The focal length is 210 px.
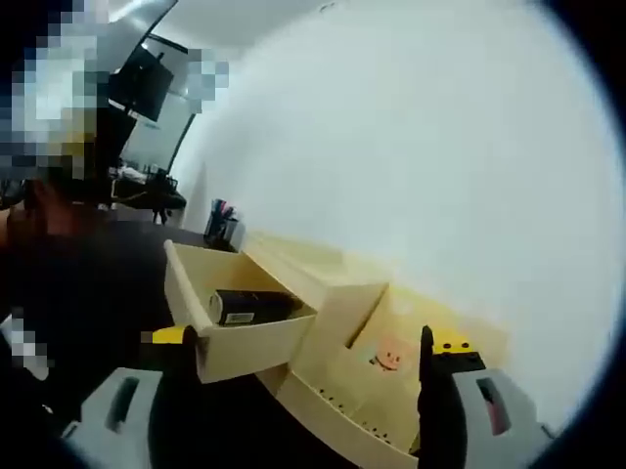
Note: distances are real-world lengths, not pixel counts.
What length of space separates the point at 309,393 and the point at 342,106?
56.3 centimetres

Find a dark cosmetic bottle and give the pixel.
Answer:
[249,305]

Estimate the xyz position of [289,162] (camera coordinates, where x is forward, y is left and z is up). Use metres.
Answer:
(0.544, 0.059, 0.195)

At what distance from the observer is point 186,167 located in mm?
1365

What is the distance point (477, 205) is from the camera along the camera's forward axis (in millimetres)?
242

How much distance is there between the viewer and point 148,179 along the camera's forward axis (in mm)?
979

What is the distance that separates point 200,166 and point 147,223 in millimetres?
755

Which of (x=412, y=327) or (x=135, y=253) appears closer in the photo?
(x=412, y=327)

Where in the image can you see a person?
(68, 215)

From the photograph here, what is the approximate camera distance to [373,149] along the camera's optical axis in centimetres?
38.2

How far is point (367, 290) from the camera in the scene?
0.21 metres

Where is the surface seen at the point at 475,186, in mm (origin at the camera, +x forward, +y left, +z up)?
(246, -263, 76)

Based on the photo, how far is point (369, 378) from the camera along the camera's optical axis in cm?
16.9

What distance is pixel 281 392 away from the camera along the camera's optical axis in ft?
0.53

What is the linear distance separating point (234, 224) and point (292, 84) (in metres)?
0.56

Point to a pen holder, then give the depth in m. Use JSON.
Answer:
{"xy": [219, 227], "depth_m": 0.588}

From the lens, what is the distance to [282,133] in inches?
23.50

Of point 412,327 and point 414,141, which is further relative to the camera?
point 414,141

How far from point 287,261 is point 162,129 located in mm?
2552

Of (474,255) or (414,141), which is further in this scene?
(414,141)
